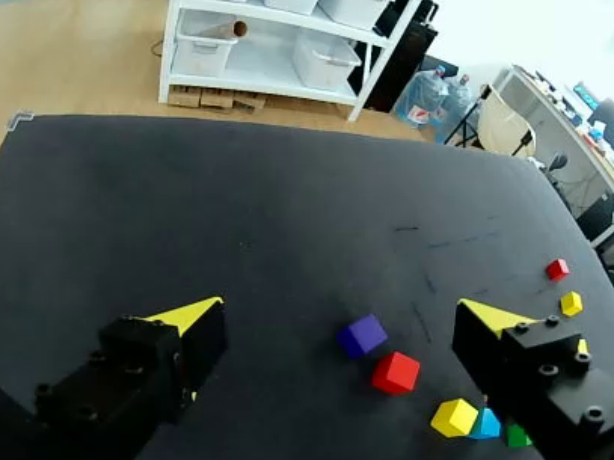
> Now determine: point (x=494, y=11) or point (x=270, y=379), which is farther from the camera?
point (x=494, y=11)
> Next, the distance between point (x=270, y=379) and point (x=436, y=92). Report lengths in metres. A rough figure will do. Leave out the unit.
2.1
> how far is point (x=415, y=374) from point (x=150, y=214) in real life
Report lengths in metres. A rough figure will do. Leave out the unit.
0.3
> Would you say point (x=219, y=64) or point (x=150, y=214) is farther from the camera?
point (x=219, y=64)
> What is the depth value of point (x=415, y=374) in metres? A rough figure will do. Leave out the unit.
0.3
